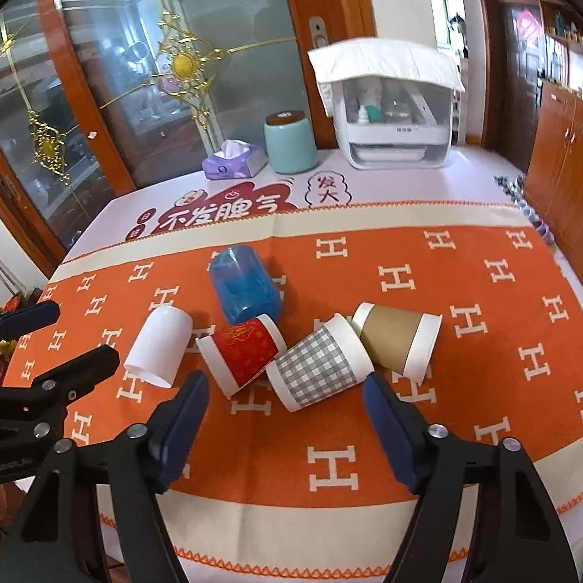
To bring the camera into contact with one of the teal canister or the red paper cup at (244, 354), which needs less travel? The red paper cup
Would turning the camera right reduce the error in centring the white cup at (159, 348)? No
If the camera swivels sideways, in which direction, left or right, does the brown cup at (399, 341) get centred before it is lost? Right
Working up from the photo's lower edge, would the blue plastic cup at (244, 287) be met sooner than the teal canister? Yes
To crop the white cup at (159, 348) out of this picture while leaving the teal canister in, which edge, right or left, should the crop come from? Left
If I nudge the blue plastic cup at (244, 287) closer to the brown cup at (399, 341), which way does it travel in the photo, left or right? Right
